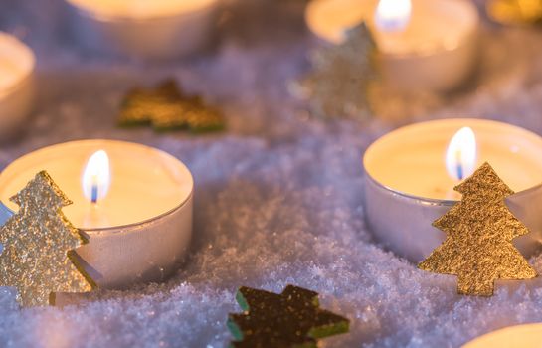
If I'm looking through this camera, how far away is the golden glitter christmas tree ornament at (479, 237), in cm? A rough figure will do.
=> It's 26 cm away.
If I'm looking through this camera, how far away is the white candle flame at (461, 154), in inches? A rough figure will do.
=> Roughly 11 in.
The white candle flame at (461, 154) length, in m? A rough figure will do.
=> Roughly 0.01 m at its longest.
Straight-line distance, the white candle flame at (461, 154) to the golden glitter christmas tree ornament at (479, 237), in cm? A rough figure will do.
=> I'd say 2 cm.
